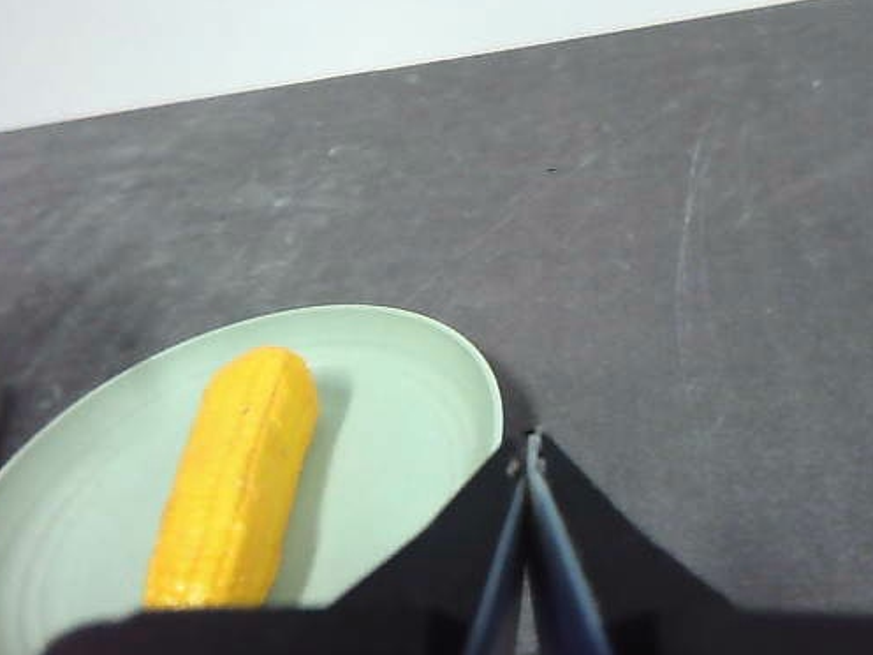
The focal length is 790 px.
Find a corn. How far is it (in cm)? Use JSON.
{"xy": [219, 550], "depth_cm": 24.2}
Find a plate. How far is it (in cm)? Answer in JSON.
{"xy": [53, 543], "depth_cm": 30.1}
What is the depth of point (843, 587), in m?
0.235
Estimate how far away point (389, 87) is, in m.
0.730
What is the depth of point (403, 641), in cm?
5.5
